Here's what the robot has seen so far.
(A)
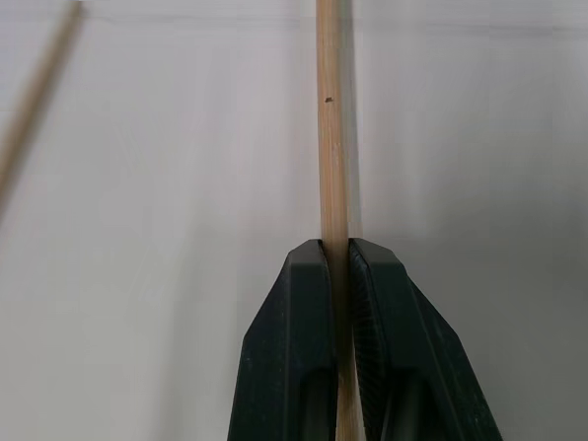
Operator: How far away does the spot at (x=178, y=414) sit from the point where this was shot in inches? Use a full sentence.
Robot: In camera coordinates, the spot at (x=178, y=414) has a depth of 3.8 inches.
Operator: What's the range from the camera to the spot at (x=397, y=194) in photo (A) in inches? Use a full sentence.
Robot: The spot at (x=397, y=194) in photo (A) sits 4.5 inches from the camera.
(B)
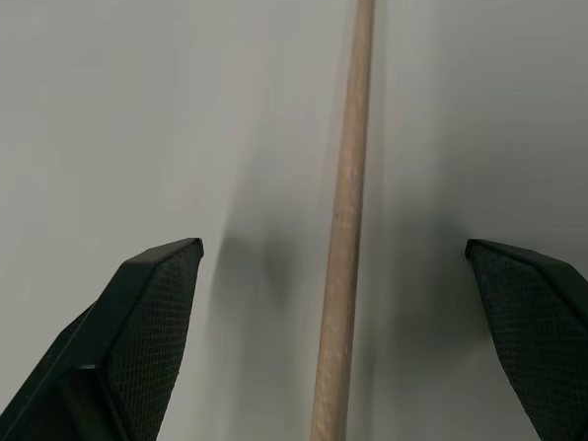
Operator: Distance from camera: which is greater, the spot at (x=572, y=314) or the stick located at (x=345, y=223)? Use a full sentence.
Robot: In this photo, of the spot at (x=572, y=314) and the stick located at (x=345, y=223), the more distant one is the stick located at (x=345, y=223).
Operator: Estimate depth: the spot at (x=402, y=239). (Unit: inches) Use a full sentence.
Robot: The distance between the lens and the spot at (x=402, y=239) is 4.1 inches.
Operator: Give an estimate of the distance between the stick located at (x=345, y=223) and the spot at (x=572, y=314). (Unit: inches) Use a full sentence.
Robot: The vector from the stick located at (x=345, y=223) to the spot at (x=572, y=314) has a length of 2.1 inches.
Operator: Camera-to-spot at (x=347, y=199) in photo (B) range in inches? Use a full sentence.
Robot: The spot at (x=347, y=199) in photo (B) lies at roughly 4.2 inches from the camera.
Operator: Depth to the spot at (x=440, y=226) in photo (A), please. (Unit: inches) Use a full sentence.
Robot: The spot at (x=440, y=226) in photo (A) is at a depth of 4.3 inches.
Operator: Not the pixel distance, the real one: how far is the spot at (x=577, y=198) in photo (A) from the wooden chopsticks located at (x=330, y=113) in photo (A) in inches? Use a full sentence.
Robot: Taking depth into account, the spot at (x=577, y=198) in photo (A) and the wooden chopsticks located at (x=330, y=113) in photo (A) are 3.0 inches apart.
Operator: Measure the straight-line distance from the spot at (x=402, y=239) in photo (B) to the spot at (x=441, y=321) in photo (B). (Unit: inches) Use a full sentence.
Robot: In the real scene, the spot at (x=402, y=239) in photo (B) and the spot at (x=441, y=321) in photo (B) are separated by 0.9 inches, point to point.
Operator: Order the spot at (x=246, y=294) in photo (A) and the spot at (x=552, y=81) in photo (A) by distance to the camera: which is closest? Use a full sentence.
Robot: Looking at the spot at (x=246, y=294) in photo (A) and the spot at (x=552, y=81) in photo (A), the camera sits closer to the spot at (x=246, y=294) in photo (A).
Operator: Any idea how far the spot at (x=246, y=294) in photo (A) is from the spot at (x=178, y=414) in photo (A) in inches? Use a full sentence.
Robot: The distance separating the spot at (x=246, y=294) in photo (A) and the spot at (x=178, y=414) in photo (A) is roughly 1.3 inches.
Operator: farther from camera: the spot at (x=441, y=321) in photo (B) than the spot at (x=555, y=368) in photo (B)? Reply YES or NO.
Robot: YES.
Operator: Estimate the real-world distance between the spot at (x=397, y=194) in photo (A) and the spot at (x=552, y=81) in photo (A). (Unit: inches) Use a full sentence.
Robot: The Euclidean distance from the spot at (x=397, y=194) in photo (A) to the spot at (x=552, y=81) in photo (A) measures 2.8 inches.
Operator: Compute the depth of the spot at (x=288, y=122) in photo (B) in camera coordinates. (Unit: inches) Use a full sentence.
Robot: Relative to the camera, the spot at (x=288, y=122) in photo (B) sits at a depth of 4.9 inches.
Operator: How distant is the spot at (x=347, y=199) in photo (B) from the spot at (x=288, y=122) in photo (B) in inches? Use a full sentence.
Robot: In the real scene, the spot at (x=288, y=122) in photo (B) and the spot at (x=347, y=199) in photo (B) are separated by 1.4 inches, point to point.
